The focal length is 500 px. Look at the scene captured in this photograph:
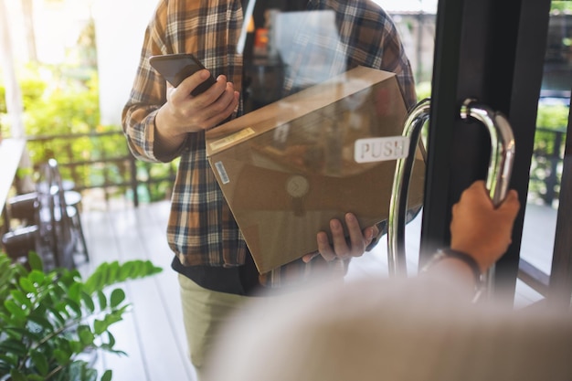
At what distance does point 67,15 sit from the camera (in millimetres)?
1003

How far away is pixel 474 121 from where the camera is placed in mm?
591

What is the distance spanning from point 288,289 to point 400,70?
0.40 metres

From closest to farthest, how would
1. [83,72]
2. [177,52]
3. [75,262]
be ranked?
[177,52], [83,72], [75,262]

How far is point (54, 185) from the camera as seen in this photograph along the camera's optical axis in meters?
1.67

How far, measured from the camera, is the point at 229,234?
82 cm

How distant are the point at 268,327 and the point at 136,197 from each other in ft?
2.16

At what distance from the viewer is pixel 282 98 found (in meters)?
0.74

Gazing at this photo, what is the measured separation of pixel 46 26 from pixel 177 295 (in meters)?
0.78

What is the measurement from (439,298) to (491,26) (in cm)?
31

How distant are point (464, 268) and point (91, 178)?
37.6 inches

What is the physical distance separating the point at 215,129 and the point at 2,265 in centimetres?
86

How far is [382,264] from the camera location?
0.73m

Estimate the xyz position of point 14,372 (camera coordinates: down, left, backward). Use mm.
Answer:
(360, 538, -993)

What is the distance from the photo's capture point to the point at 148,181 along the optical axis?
1.02 m

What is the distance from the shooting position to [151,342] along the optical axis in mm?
1602

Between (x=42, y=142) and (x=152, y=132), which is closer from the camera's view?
(x=152, y=132)

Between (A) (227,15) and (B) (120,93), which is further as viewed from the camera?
(B) (120,93)

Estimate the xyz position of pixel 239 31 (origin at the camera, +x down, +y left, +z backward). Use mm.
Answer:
(-230, 67, -725)

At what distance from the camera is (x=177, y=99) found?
0.65 meters

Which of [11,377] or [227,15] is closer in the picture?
[227,15]

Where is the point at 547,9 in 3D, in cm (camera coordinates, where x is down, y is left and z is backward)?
(-21, -30, -58)

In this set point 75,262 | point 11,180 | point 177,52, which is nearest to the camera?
point 177,52
